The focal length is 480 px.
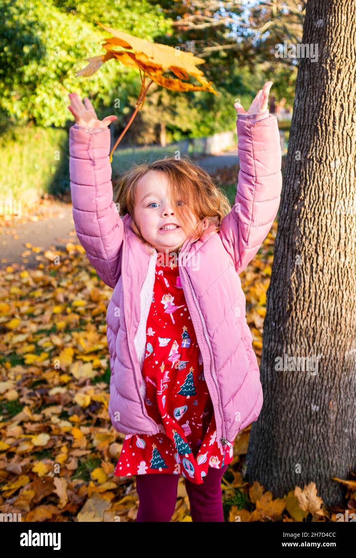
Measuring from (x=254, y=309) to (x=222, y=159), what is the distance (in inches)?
632

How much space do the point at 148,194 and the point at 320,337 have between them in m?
1.00

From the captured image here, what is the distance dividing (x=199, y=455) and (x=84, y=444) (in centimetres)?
130

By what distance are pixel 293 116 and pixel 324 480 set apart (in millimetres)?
1656

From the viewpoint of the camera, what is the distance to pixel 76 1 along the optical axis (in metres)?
10.8

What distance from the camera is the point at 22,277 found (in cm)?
560

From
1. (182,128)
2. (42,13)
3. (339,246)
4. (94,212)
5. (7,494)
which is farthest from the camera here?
(182,128)

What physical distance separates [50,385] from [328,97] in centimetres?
256

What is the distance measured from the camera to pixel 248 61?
9734mm

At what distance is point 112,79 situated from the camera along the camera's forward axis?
10984mm

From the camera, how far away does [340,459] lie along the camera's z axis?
7.36ft

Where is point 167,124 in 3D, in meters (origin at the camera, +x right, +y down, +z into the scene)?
(-0.46, -6.69, 20.73)

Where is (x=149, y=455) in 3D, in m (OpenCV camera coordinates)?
(-0.11, 0.65, 1.76)

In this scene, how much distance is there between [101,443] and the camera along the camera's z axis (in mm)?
2768

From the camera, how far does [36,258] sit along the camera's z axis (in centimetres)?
616

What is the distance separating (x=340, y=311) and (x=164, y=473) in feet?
3.29

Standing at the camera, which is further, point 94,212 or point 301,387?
point 301,387

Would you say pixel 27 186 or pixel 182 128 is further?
pixel 182 128

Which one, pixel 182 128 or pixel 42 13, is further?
pixel 182 128

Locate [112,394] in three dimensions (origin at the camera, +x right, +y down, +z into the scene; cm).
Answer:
(-24, 42, 176)

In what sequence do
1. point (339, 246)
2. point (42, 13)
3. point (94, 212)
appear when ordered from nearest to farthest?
point (94, 212) → point (339, 246) → point (42, 13)

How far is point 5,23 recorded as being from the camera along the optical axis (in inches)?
318
